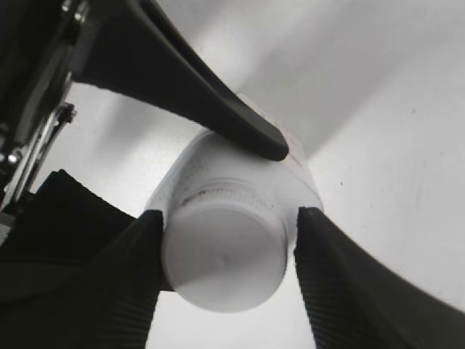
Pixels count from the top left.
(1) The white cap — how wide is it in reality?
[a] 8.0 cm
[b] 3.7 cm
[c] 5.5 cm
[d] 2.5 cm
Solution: b
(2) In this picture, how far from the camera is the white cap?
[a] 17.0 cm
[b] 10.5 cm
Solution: b
